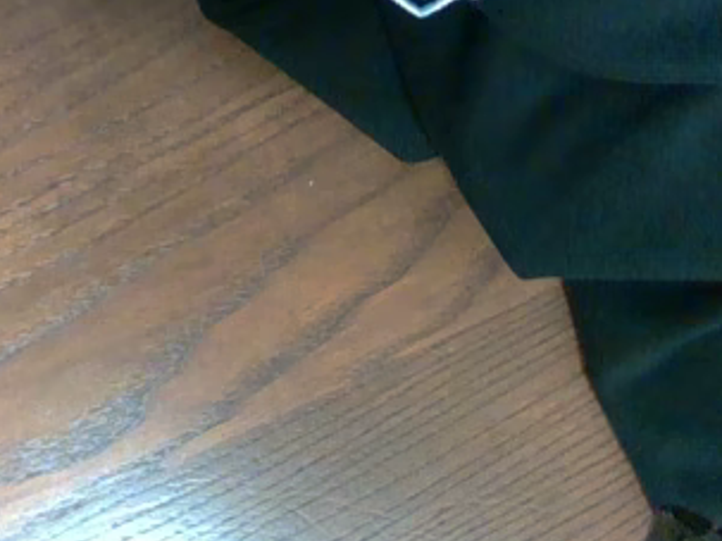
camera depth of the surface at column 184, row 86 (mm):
230
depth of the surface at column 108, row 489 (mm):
227
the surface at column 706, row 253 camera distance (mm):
228
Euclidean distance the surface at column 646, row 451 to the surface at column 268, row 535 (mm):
122
